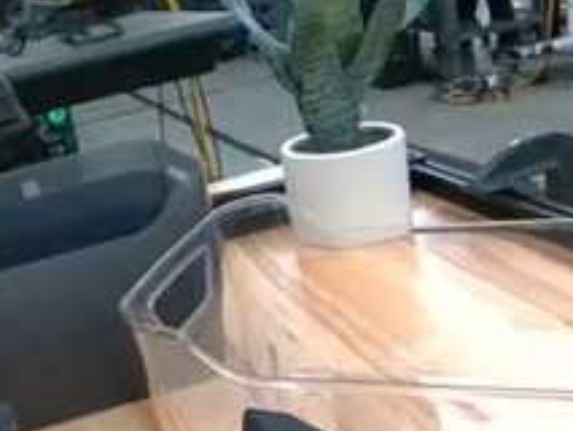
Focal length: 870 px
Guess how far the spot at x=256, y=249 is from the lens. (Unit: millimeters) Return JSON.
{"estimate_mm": 771}
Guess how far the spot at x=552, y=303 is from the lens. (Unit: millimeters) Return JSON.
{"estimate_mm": 598}
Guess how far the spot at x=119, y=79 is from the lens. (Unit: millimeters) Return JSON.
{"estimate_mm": 1093}
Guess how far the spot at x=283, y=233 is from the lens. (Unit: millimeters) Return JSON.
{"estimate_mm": 799}
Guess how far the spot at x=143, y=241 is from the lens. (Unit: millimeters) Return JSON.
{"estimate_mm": 489}
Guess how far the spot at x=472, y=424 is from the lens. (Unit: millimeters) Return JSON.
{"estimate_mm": 474}
